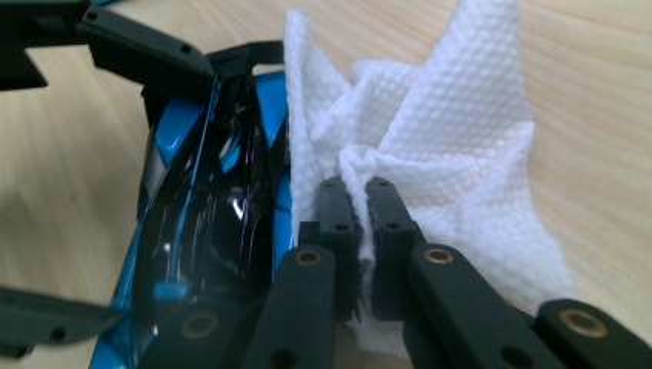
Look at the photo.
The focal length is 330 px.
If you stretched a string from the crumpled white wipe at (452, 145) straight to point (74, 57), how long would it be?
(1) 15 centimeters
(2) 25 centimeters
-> (2)
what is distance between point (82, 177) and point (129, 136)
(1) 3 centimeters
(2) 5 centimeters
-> (1)
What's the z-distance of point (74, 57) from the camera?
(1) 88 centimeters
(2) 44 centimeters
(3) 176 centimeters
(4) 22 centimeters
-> (4)
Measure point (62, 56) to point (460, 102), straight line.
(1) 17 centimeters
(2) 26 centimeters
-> (2)
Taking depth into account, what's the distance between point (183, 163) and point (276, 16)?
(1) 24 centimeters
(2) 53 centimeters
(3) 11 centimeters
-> (3)
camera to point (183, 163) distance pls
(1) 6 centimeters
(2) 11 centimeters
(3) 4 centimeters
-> (2)
